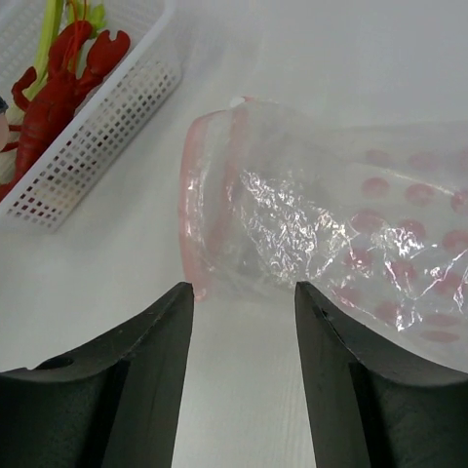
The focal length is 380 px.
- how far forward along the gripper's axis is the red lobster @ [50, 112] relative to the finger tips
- Approx. 13.1 in
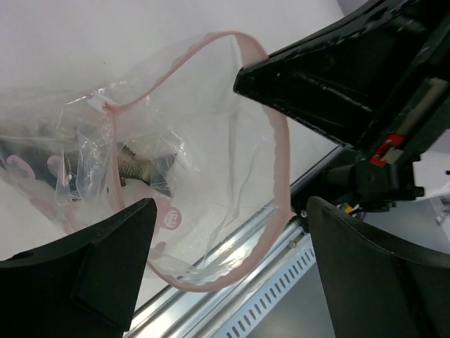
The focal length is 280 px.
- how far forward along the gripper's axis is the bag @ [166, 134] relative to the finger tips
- Approx. 7.6 in
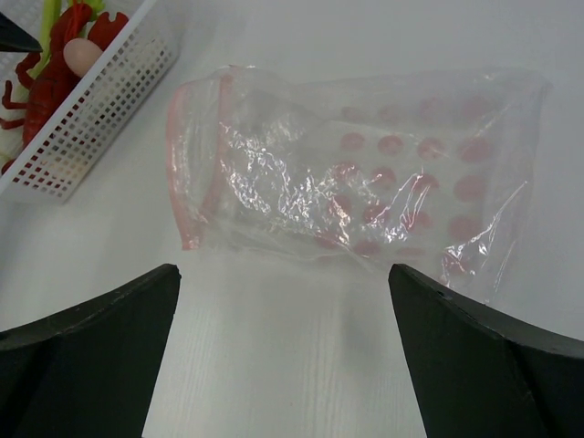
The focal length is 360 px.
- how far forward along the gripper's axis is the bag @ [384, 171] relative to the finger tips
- Approx. 7.8 in
